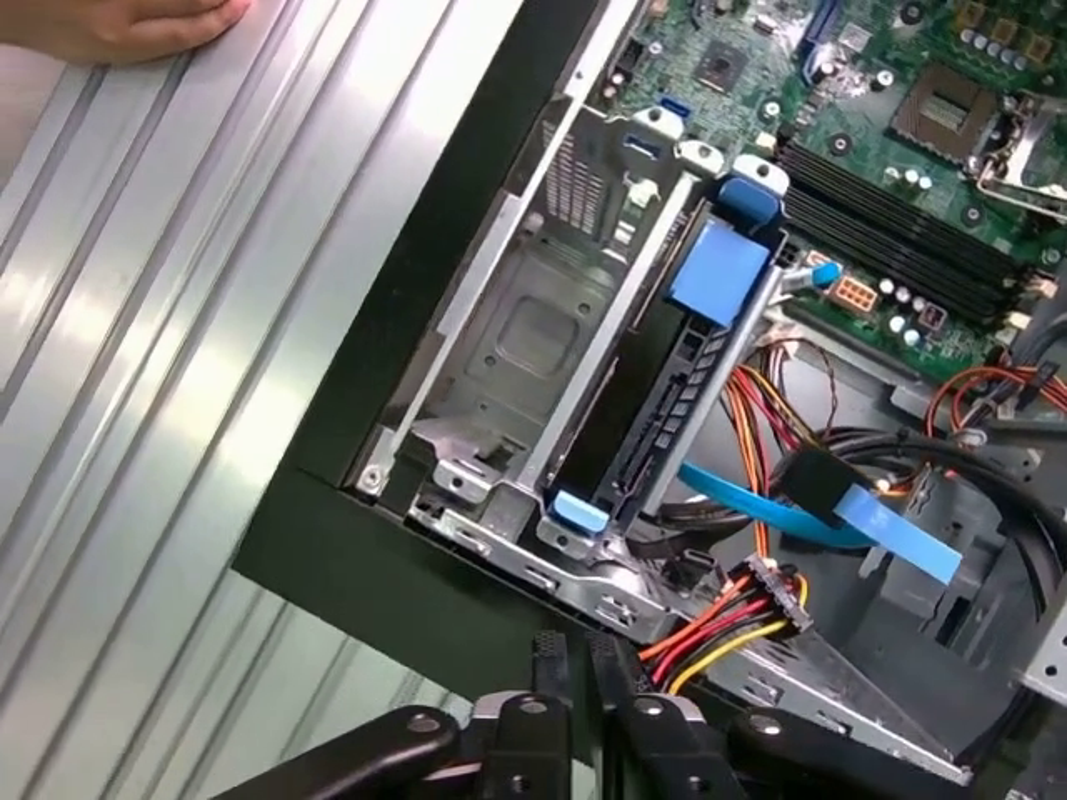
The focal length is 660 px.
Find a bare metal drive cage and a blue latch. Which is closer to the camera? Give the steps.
Bare metal drive cage: at (534, 334), depth ~ 35.7 cm
Blue latch: at (722, 267), depth ~ 19.7 cm
Comparison: 19.7 < 35.7
Closer to the camera: blue latch
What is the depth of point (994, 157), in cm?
32.6
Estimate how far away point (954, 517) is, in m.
0.292
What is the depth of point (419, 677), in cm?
36.5
